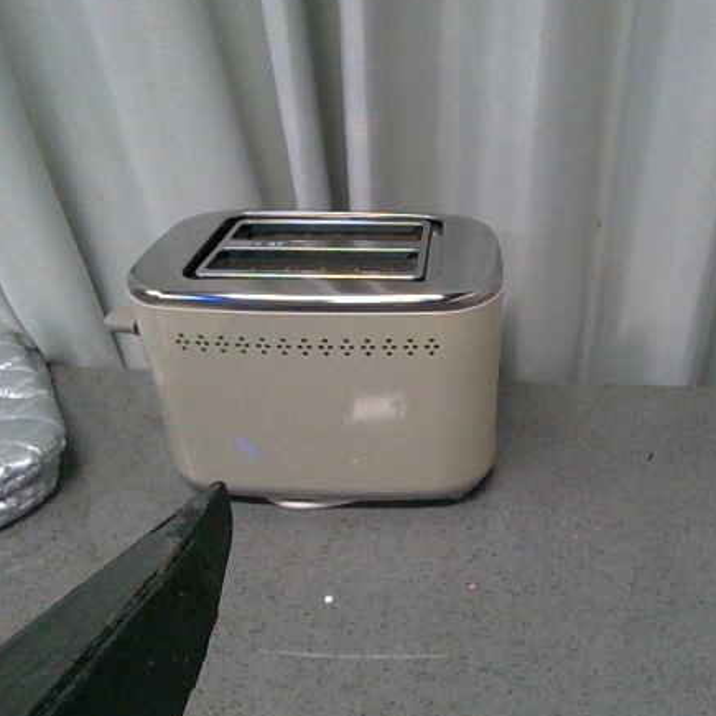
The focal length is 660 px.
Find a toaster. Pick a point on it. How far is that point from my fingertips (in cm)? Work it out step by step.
Where the fingertips would meet: at (485, 501), depth: about 10.0 cm
Toaster: at (321, 344), depth: about 41.3 cm
Ahead = object depth - fingertip depth = 41.3 - 10.0 = 31.3 cm
Right of the fingertips: about -7.8 cm
Down from the fingertips: about -2.8 cm
Distance = sqrt(ahead^2 + right^2 + down^2) = sqrt(31.3^2 + (-7.8)^2 + (-2.8)^2) = 32.4 cm
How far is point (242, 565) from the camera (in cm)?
45.0
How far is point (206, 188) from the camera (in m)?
0.564
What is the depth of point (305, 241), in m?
0.480
